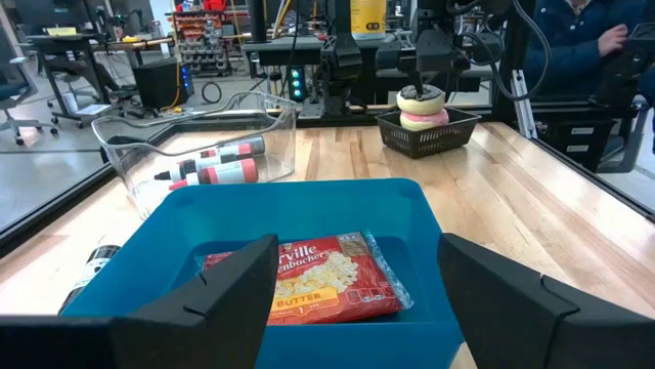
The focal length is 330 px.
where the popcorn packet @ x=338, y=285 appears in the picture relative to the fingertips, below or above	below
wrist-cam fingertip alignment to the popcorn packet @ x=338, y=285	left 4 millimetres and down 117 millimetres
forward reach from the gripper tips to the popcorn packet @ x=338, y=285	138 millimetres
